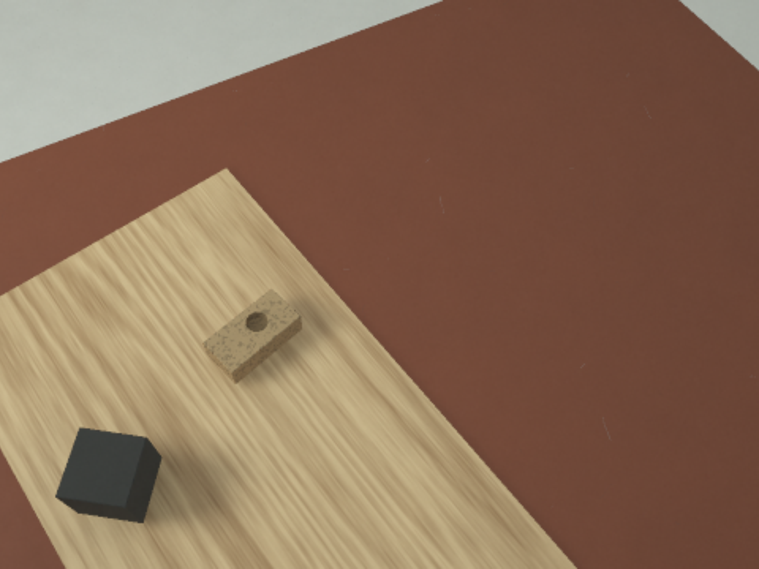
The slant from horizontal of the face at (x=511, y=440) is 0 deg.
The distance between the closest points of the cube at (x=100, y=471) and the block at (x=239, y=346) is 8 cm.
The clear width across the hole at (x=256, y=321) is 2 cm.
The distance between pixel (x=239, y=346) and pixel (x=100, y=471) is 13 cm.
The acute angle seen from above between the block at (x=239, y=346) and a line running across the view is 45 deg.
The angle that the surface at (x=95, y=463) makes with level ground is 0 deg.
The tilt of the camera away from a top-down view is 30 deg.
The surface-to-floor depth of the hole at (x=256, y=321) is 1 cm.
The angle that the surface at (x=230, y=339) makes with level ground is 0 deg.
